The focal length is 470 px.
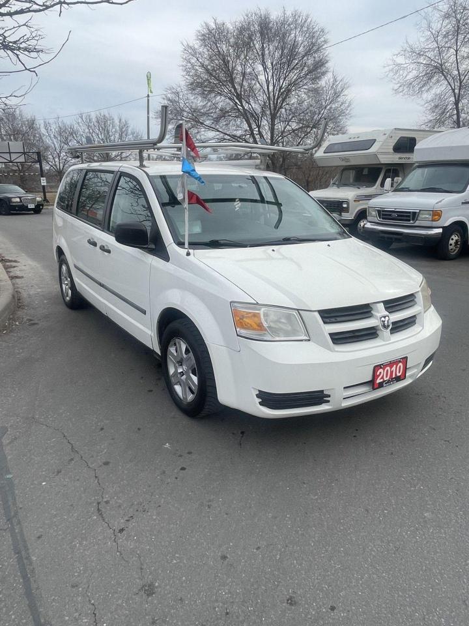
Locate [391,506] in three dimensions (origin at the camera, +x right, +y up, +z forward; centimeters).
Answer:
(86, -106, 260)

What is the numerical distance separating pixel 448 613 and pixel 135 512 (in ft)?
5.11

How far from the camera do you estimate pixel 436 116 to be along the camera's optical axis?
2438 cm

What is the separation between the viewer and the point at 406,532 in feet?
7.91

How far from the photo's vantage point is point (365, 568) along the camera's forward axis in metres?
2.20

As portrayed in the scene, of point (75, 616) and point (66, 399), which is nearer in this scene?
point (75, 616)

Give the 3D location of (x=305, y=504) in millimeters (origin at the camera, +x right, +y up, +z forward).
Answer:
(392, -1060, 2615)

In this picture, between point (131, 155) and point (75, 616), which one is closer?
point (75, 616)

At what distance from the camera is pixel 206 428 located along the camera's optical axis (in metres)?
3.37

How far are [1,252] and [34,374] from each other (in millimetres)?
8389

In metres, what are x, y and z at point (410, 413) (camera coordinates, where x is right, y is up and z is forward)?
(1.31, -0.75, 3.53)

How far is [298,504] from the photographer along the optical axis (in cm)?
262

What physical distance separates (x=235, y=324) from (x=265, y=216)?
1.61m

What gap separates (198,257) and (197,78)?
3205 centimetres

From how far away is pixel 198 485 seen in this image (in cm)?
278

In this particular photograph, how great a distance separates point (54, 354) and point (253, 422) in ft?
7.83

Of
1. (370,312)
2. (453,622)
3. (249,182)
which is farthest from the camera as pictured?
(249,182)

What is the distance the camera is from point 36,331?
5461mm

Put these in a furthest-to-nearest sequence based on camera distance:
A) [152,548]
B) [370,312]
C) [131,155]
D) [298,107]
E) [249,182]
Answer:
[298,107], [131,155], [249,182], [370,312], [152,548]

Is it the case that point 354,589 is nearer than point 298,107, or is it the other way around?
point 354,589

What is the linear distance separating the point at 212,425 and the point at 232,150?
277 cm

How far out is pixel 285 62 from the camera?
102ft

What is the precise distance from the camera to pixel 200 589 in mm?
2098
